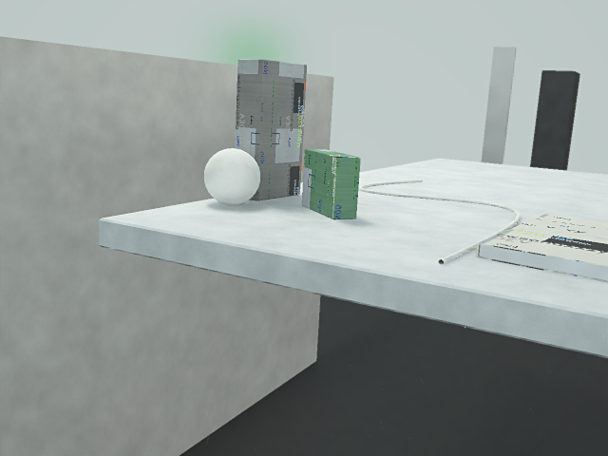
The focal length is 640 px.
Query: In this image, is the box located at <331, 183> over 40 cm away from the camera? Write 1 for yes and 0 for no.
Result: 1
Query: In this image, is the ball located at <232, 176> over 100 cm away from the camera? Write 1 for yes and 0 for no.
Result: 0
Query: In this image, is the surface at <172, 236> over 80 cm away from the camera? Write 1 for yes and 0 for no.
Result: 0
